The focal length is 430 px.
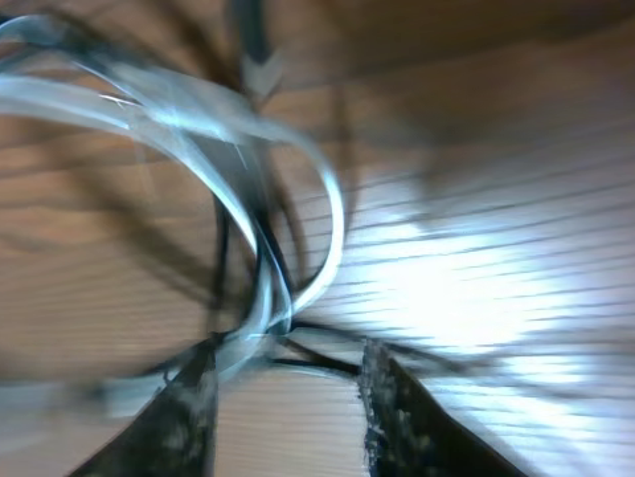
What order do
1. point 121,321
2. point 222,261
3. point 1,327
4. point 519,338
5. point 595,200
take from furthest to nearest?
point 1,327, point 121,321, point 222,261, point 519,338, point 595,200

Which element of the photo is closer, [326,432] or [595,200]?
[595,200]

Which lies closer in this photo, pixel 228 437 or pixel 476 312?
pixel 476 312

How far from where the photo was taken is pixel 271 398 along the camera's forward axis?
172 millimetres

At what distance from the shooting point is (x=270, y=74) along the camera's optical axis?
0.118 meters

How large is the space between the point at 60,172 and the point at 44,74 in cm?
3.6

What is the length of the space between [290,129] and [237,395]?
115 mm

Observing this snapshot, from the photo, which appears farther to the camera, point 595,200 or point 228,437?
point 228,437

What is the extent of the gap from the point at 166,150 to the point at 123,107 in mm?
20

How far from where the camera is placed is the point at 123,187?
0.151 m

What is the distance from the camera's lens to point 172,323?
173 mm

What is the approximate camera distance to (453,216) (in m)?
0.119

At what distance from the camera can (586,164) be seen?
104 millimetres

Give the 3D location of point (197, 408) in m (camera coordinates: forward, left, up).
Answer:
(0.071, 0.020, -0.029)

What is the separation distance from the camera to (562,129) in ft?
0.337

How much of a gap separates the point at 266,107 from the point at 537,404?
120 millimetres

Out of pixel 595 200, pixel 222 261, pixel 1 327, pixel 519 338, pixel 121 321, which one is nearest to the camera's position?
pixel 595 200

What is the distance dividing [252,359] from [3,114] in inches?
5.38

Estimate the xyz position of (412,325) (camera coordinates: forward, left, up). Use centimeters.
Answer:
(13.7, -2.9, -2.7)

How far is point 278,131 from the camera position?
0.407 feet

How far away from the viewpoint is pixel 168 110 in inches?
5.21

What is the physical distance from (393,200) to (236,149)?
0.164 feet

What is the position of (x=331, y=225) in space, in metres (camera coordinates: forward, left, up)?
(0.132, -0.004, 0.004)
